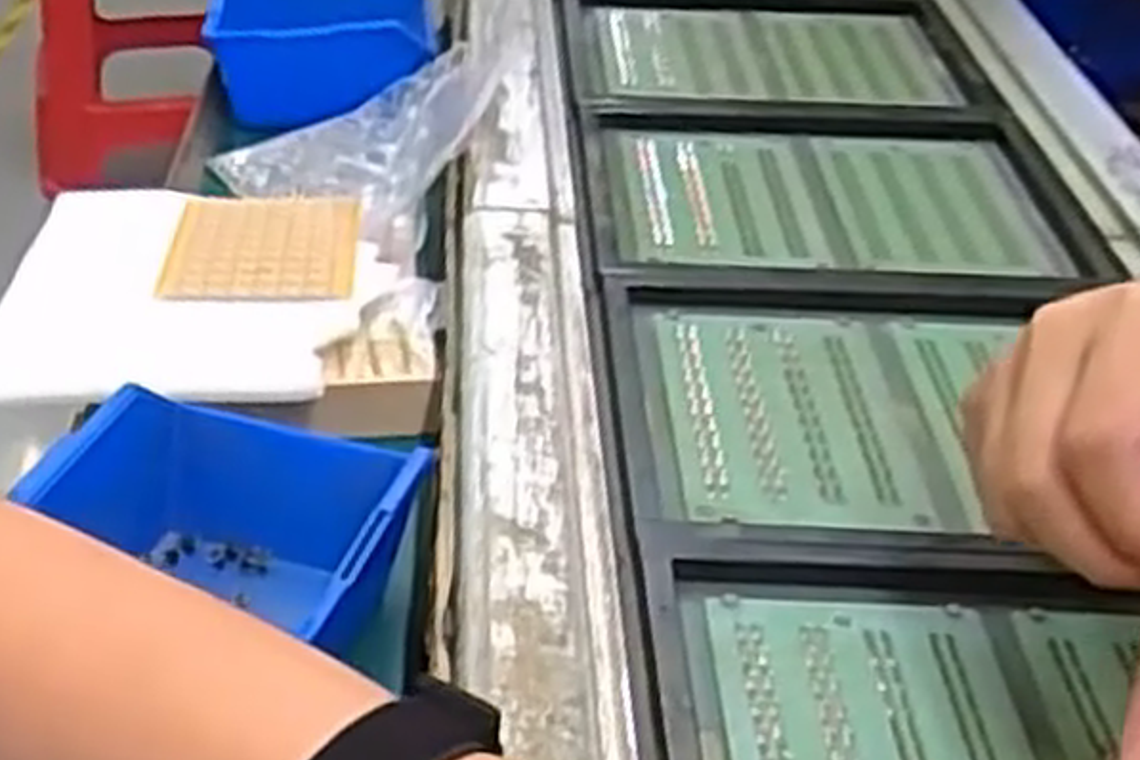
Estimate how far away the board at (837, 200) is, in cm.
69.6
